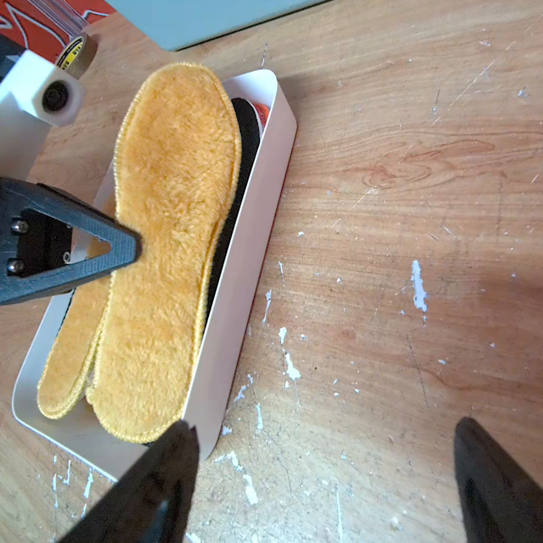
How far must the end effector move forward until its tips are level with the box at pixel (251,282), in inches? Approx. 5.6 in
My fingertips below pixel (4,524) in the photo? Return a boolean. False
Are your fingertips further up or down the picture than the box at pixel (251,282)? Down
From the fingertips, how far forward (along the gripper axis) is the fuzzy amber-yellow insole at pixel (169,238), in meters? Approx. 0.139 m
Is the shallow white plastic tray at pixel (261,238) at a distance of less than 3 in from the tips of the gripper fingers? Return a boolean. False
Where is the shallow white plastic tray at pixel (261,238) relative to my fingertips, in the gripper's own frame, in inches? Left 1.8 in; down 0.9 in; forward 6.4 in
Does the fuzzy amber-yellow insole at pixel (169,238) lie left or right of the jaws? Left
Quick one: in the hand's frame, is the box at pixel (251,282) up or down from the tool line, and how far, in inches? Down 1.8 in
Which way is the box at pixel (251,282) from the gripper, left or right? Left
